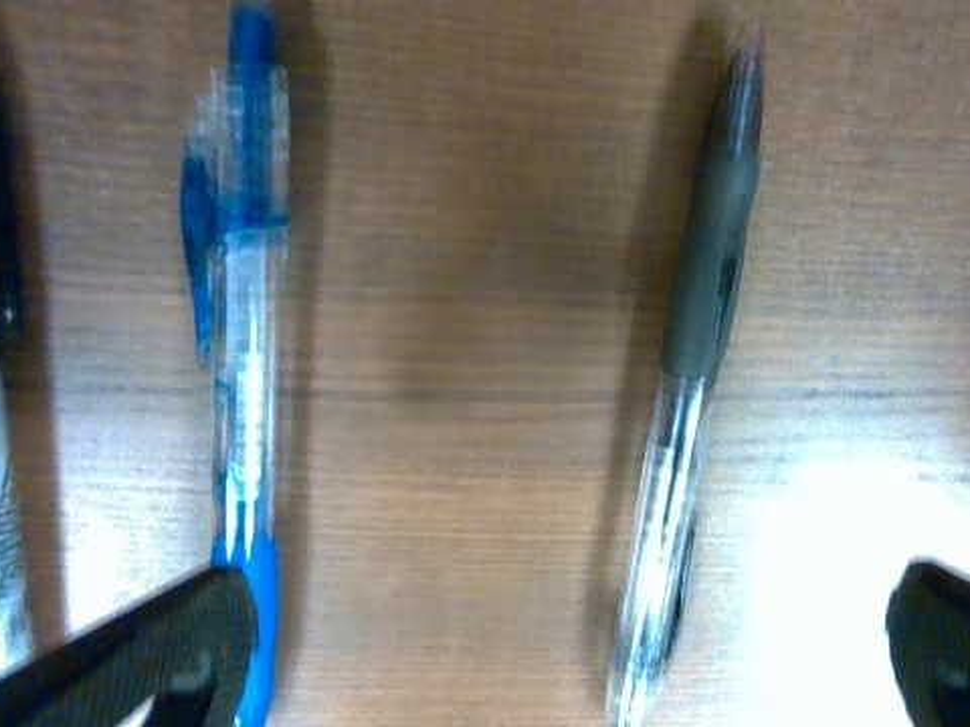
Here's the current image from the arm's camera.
1. Coming at the blue pen @ x=239, y=140 from the same side as the grey pen @ x=706, y=289: is that the left or right in the camera image?
right
2. If the picture were rotated 270 degrees clockwise, would the blue pen @ x=239, y=140 appear below or above the grey pen @ x=706, y=289?
below
